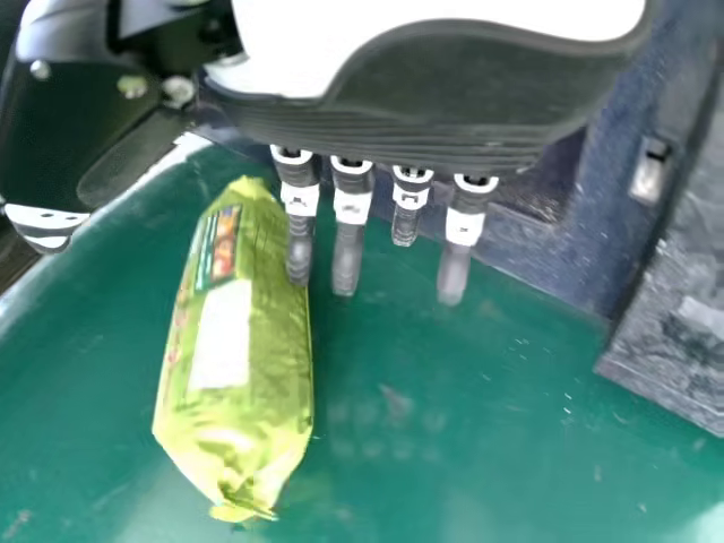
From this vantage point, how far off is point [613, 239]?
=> 0.165 m
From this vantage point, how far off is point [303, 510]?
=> 0.137 m
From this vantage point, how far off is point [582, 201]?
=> 0.167 m
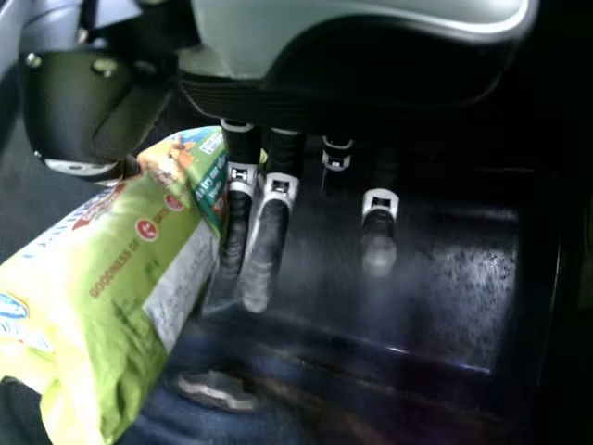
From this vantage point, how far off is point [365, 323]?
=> 0.302 m
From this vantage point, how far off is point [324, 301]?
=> 0.323 m
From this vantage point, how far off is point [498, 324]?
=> 0.253 m
